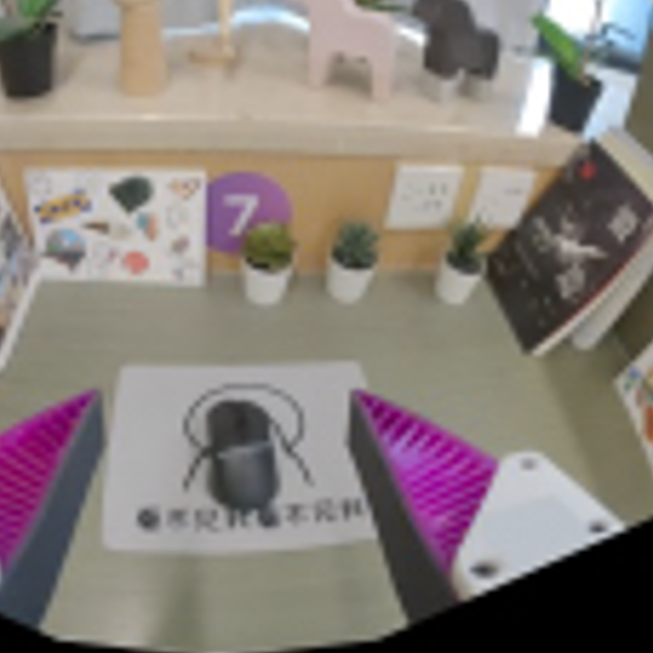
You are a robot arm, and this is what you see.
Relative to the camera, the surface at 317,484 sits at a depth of 0.445 meters.
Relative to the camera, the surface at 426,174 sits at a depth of 0.561 meters.
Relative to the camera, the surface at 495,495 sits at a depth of 0.104 meters.
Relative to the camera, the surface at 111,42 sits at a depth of 0.604 meters.
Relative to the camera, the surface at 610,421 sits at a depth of 0.535 meters.
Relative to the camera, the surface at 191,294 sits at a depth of 0.579 meters.
